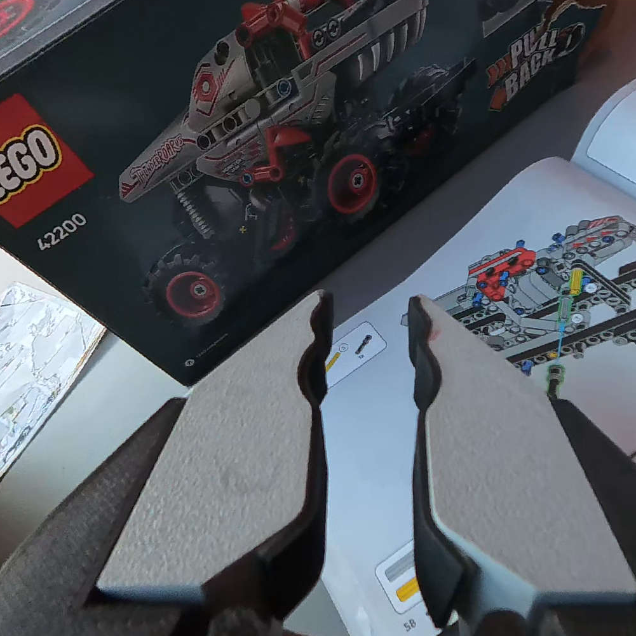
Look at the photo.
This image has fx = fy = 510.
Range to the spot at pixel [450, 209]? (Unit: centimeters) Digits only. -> 25.7
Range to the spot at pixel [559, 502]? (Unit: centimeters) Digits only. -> 7.0
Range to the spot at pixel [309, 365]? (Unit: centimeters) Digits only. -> 10.4
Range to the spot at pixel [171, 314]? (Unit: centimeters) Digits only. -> 22.5
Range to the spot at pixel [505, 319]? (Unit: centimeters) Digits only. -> 20.2
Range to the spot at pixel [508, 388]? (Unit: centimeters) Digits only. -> 9.3
